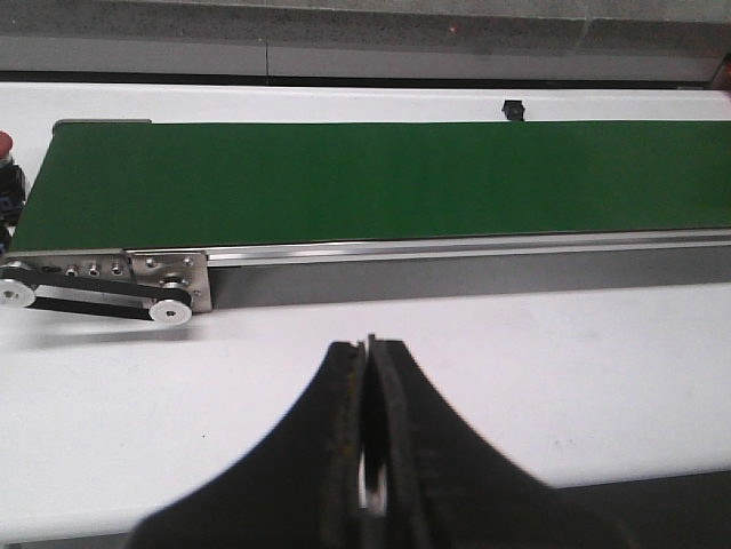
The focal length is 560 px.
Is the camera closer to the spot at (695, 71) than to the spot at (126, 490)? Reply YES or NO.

NO

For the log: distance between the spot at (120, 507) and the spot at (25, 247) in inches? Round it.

Just about 7 inches.

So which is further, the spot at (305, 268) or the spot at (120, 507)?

The spot at (305, 268).

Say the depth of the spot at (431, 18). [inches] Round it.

Depth: 25 inches.

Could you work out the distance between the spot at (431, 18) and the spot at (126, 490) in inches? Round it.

Just about 21 inches.

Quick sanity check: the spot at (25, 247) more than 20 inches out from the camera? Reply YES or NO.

NO

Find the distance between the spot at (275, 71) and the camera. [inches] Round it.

Depth: 26 inches.

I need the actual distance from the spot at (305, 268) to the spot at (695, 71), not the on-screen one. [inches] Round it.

It's about 24 inches.

